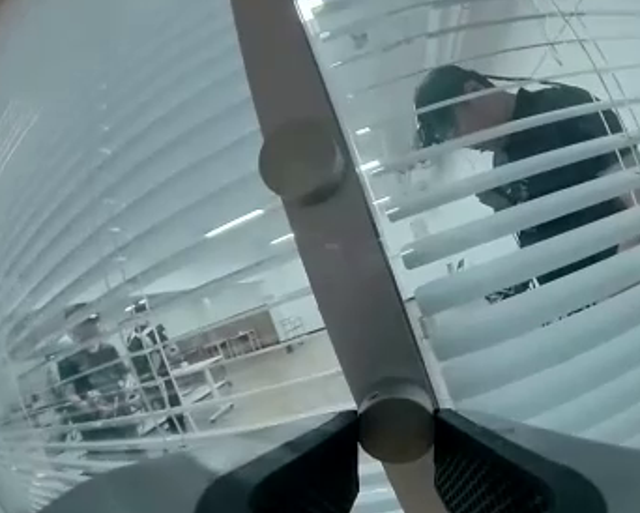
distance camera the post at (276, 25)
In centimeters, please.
13.1 centimeters.
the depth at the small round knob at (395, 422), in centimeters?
8.5 centimeters.
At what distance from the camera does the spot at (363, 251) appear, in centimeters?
10.4 centimeters.
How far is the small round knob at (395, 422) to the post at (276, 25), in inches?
7.5 inches.
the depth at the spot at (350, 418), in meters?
0.089 meters.
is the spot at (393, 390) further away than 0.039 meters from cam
Yes.
